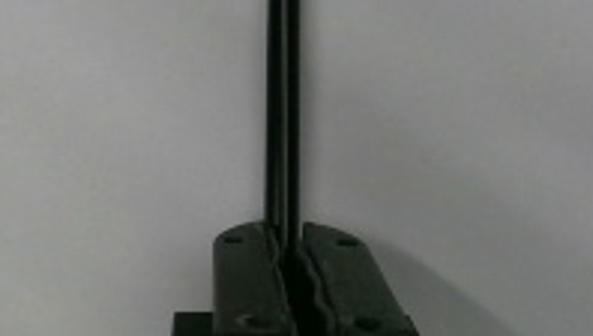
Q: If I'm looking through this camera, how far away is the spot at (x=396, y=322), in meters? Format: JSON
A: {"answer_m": 0.074}
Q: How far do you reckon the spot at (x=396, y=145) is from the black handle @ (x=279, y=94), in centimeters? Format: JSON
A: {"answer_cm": 2.2}
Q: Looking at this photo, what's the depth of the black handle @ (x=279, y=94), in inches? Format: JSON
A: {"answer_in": 4.5}
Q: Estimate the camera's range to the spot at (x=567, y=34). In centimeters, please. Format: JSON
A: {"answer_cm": 11.9}
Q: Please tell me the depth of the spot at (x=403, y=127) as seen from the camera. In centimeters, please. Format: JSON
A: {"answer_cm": 11.4}
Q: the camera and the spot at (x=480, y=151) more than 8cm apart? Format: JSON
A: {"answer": true}
